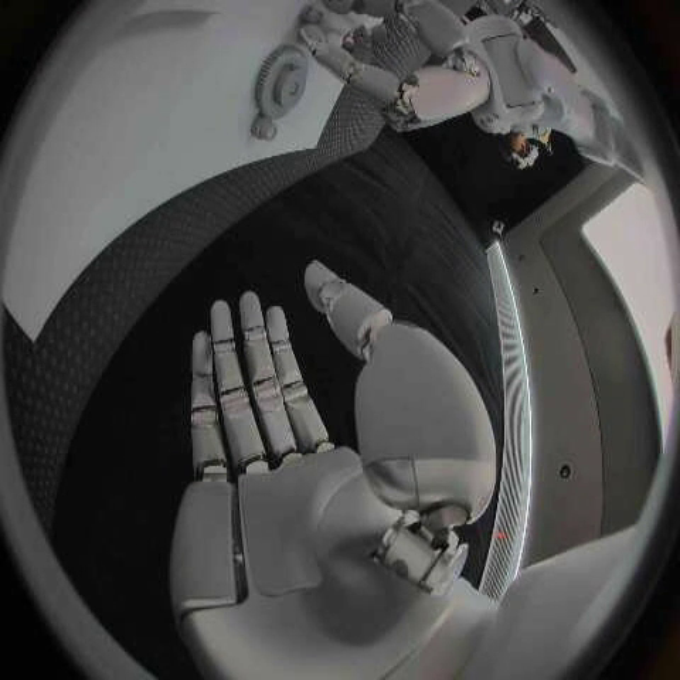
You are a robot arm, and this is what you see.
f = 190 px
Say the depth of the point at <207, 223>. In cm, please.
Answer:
17.8 centimetres
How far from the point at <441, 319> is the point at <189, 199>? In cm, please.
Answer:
124.5 centimetres
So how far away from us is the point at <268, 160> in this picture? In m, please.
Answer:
0.203 metres
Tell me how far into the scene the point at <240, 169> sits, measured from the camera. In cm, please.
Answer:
17.0 centimetres
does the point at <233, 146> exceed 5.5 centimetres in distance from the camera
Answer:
yes
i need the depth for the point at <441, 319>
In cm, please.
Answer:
108.0 centimetres
